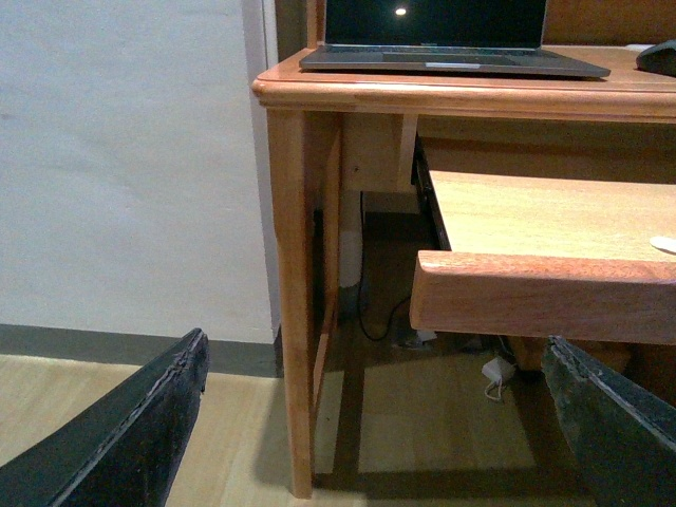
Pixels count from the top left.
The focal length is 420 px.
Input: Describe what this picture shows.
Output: A wooden desk stands against a pale wall with an open laptop on top, a keyboard tray pulled out, cables on the floor below, and dark gripper fingers at the lower edges.
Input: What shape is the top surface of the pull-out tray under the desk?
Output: Flat and rectangular
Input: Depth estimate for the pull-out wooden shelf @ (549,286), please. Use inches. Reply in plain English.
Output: Approximately 8.7 inches.
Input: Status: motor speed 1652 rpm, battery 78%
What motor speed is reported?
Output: 1652 rpm
